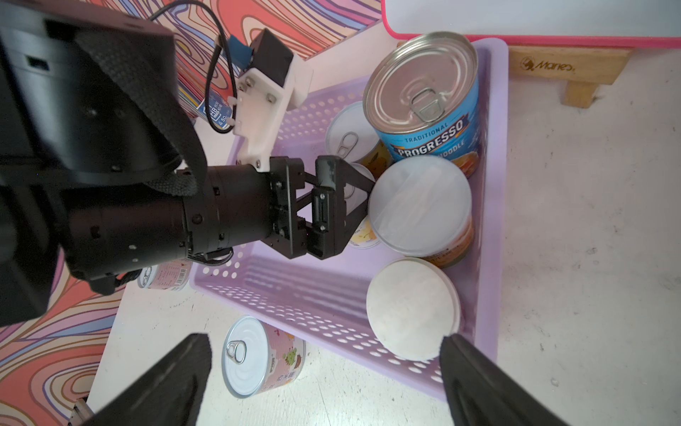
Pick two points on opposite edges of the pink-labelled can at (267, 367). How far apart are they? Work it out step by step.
Actual size ≈ 8.9 cm
Opposite edges: (223, 347), (293, 379)
Size in the image = √((293 - 223)² + (379 - 347)²) = 77 px
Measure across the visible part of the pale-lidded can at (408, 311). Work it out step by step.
Actual size ≈ 6.7 cm
Opposite edges: (382, 344), (442, 271)
Size in the image = √((442 - 382)² + (344 - 271)²) = 94 px
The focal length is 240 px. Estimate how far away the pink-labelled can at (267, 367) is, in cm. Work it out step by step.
Distance = focal length · actual size / size in the image = 240 · 8.9 / 77 = 27.7 cm
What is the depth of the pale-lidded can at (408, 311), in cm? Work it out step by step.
Distance = focal length · actual size / size in the image = 240 · 6.7 / 94 = 17.1 cm
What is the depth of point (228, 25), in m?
0.49
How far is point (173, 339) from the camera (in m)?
0.44
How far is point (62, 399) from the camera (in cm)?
54.6
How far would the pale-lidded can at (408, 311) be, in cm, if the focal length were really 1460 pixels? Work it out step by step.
Distance = focal length · actual size / size in the image = 1460 · 6.7 / 94 = 104.1 cm
